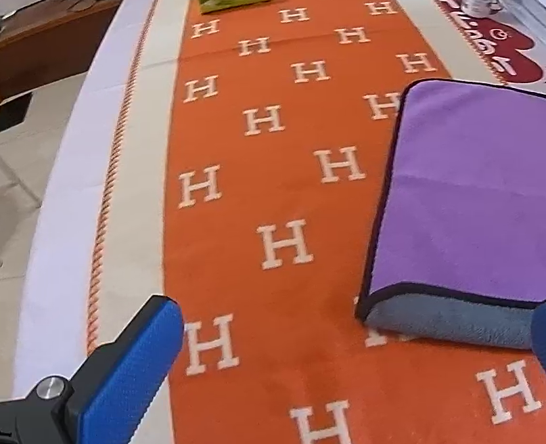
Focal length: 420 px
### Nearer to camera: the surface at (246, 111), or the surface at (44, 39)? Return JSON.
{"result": "surface at (246, 111)"}

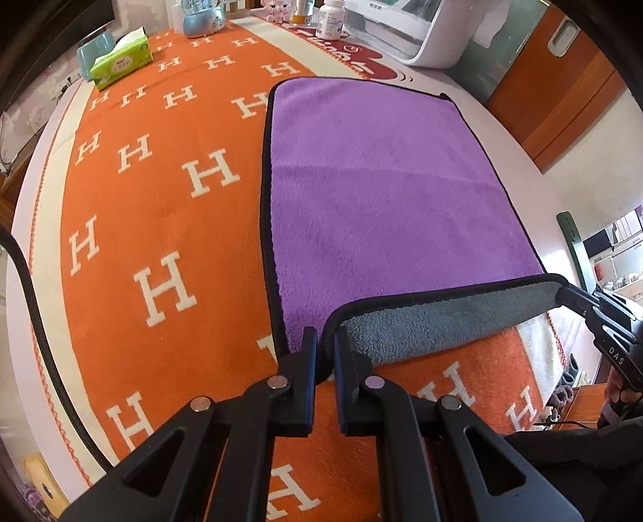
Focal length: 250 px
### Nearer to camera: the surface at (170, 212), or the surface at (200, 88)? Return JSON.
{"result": "surface at (170, 212)"}

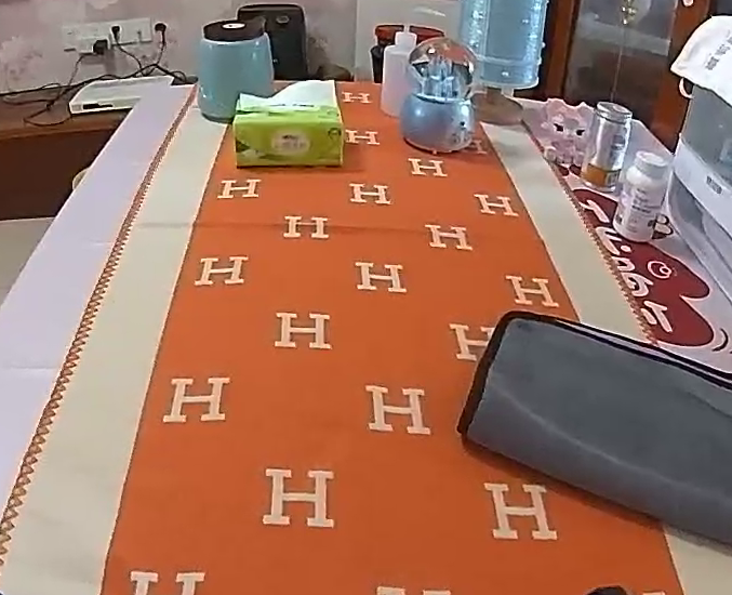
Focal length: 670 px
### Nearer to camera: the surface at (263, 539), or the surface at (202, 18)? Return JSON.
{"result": "surface at (263, 539)"}

